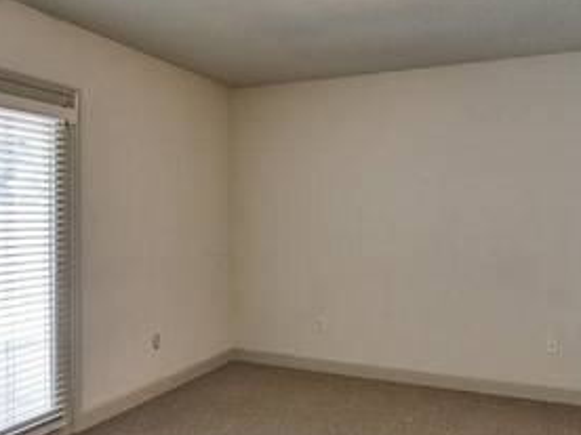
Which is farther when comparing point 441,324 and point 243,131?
point 243,131

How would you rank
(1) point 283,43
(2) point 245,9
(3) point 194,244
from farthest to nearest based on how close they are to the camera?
(3) point 194,244 → (1) point 283,43 → (2) point 245,9

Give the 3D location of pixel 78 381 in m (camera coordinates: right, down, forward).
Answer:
(-1.34, 1.05, 3.55)

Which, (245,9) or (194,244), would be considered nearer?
(245,9)

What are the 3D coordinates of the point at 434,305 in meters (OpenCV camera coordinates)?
(1.16, 0.72, 4.51)

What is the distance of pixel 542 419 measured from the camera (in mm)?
3727

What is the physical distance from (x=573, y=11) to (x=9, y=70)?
3.22 metres

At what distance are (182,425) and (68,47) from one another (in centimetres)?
251

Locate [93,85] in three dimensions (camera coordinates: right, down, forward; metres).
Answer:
(-1.29, -0.87, 3.74)

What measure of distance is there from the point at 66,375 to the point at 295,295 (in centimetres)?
216

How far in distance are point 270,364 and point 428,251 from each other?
1780 millimetres

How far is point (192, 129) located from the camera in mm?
4778

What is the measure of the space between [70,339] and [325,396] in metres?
1.89

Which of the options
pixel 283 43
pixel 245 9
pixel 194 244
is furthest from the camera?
pixel 194 244

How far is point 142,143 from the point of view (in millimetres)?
4184

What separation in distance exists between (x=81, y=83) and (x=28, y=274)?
1.26m

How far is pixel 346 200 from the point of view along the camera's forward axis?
15.9 feet

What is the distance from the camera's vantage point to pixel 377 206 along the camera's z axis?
15.6ft

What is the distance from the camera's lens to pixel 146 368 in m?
4.17

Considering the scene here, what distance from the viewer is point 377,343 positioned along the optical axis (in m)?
4.72

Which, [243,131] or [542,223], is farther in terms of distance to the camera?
[243,131]

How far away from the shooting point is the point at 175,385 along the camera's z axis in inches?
176

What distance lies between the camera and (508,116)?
4.29 m
